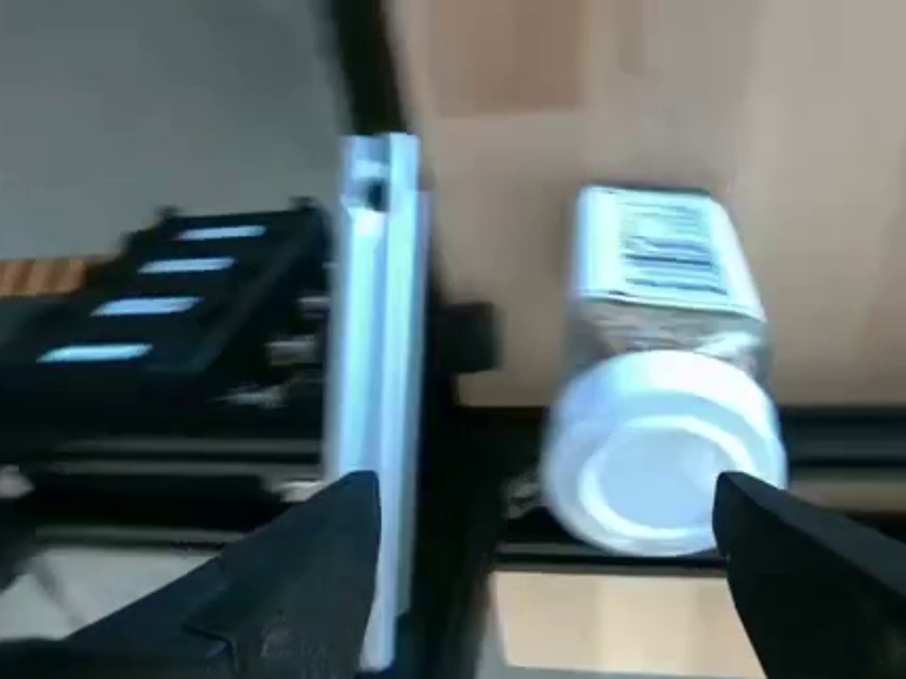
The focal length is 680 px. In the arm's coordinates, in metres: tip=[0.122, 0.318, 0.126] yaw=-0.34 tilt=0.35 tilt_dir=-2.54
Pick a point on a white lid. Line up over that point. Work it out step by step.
White lid: pixel (664, 422)
Spot straight below the gripper: (589, 307)
Offset right in the image ≈ 0.019 m
Offset up in the image ≈ -0.005 m
Image right, in the arm's axes = (cos(yaw), sin(yaw)) = (cos(-0.34), sin(-0.34)) = (0.943, -0.333)
Image up, in the arm's axes = (-sin(yaw), cos(yaw)) = (0.333, 0.943)
Move = offset right × image right + offset up × image up = 0.019 × (0.943, -0.333) + (-0.005) × (0.333, 0.943) = (0.016, -0.011) m
New position = tip + move = (0.122, 0.318) + (0.016, -0.011) = (0.138, 0.307) m
Length of the move = √(0.016² + (-0.011)²) = 0.019 m
Lined up before moving (within 0.02 m)? 0.019 < 0.02, so yes
